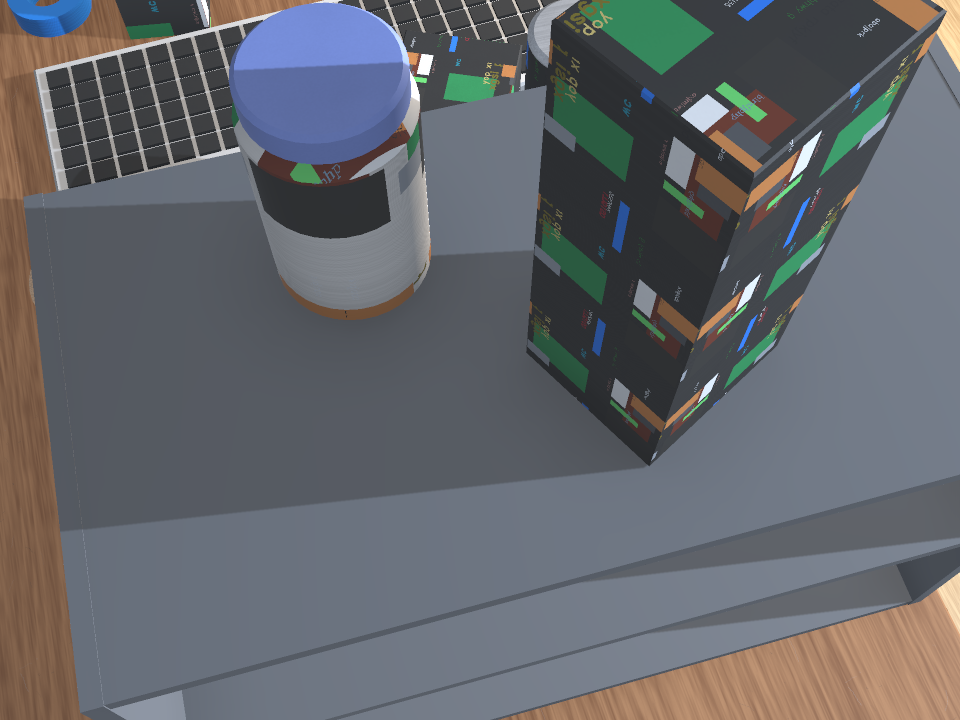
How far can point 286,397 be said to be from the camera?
450mm

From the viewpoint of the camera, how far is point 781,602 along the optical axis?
2.243 feet

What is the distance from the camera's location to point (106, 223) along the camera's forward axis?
1.596ft

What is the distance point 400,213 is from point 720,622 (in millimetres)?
383

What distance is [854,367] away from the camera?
0.46 meters

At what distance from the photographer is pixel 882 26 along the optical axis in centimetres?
28.8

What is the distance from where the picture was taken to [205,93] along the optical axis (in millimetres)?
847

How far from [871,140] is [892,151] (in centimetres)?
18.9

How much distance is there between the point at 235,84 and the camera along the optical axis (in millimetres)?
367

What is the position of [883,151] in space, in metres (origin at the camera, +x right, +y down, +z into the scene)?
(0.179, -0.092, 0.503)

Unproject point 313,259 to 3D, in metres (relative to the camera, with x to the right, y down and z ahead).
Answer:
(-0.062, -0.037, 0.419)

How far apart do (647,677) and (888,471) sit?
0.928 feet

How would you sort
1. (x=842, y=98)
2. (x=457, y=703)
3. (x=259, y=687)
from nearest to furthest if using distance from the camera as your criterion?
(x=842, y=98) < (x=259, y=687) < (x=457, y=703)

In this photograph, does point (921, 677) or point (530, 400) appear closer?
point (530, 400)

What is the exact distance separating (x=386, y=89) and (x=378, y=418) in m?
0.14

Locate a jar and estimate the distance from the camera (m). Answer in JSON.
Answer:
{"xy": [334, 156], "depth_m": 0.366}

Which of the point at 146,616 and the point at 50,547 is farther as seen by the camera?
the point at 50,547

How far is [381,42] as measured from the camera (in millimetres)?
375
